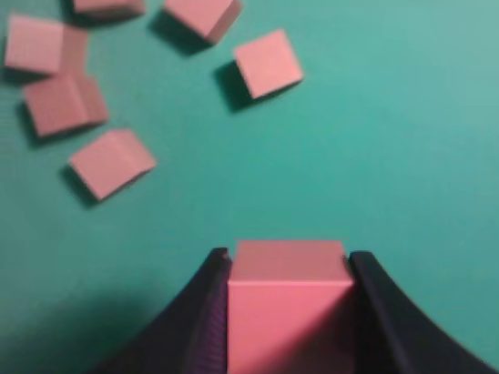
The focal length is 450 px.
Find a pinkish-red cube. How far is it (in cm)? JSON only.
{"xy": [64, 103], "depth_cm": 25.1}
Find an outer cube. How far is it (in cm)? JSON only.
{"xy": [114, 158], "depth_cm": 25.2}
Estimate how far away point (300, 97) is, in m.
0.280
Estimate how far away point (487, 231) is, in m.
0.285
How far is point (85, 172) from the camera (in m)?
0.253
